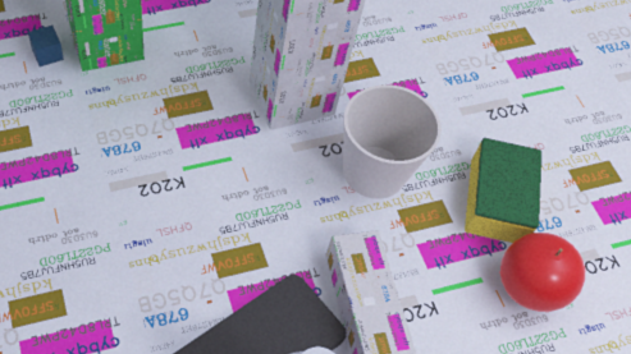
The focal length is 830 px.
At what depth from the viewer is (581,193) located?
862mm

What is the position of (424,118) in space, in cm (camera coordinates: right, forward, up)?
(10.1, 79.8, 5.6)

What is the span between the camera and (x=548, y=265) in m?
0.735

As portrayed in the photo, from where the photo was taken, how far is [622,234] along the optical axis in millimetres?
842

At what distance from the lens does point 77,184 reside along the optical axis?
784 millimetres

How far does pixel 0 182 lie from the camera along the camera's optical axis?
773 mm

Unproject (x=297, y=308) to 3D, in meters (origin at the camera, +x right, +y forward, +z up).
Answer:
(-0.017, 0.739, -0.118)

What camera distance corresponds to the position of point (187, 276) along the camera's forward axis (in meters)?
0.749

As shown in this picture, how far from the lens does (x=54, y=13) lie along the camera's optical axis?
89.7 centimetres

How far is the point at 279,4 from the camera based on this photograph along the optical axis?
2.381 feet

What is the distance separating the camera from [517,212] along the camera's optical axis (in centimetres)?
79.1
